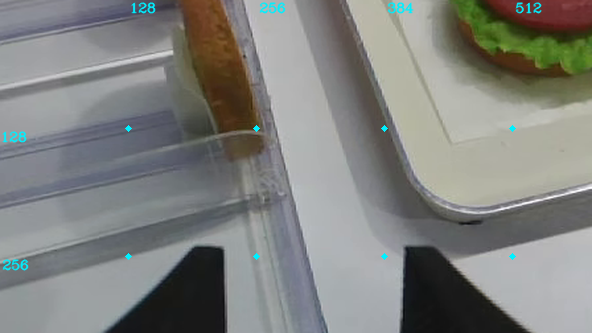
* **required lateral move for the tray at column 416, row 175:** Right
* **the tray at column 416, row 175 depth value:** 31 centimetres
